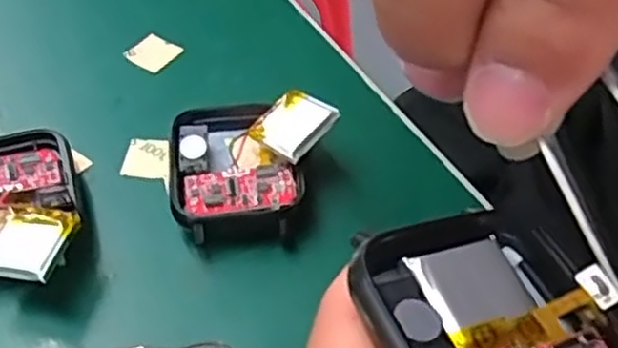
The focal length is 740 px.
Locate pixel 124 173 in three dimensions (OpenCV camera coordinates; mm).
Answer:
(-55, 0, 217)

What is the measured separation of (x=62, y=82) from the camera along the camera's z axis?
24.5cm

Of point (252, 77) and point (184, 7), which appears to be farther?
point (184, 7)

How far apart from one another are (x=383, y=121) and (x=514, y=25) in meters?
0.13

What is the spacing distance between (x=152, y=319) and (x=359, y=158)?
79 millimetres

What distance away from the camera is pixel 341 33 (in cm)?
104.2

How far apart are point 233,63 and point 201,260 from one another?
0.08 m

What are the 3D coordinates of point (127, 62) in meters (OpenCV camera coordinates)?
(-0.062, -0.038, 0.252)

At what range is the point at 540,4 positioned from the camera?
10.2cm

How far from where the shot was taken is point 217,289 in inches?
7.53

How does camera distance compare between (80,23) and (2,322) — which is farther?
(80,23)

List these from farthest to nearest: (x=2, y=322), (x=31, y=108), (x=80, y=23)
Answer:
(x=80, y=23) → (x=31, y=108) → (x=2, y=322)

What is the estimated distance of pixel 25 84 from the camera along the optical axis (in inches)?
9.63

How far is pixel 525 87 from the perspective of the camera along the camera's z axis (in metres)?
0.11

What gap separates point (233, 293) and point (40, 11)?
144 mm

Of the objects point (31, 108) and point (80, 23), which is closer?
point (31, 108)

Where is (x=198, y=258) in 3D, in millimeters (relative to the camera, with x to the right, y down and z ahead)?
(-30, 23, 197)

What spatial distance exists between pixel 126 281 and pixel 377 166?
0.08 m

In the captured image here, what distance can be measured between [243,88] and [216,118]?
0.02 metres

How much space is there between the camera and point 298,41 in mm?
258

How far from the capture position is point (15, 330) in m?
0.18

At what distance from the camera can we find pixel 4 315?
0.18 meters

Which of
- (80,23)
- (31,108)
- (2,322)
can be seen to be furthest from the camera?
(80,23)
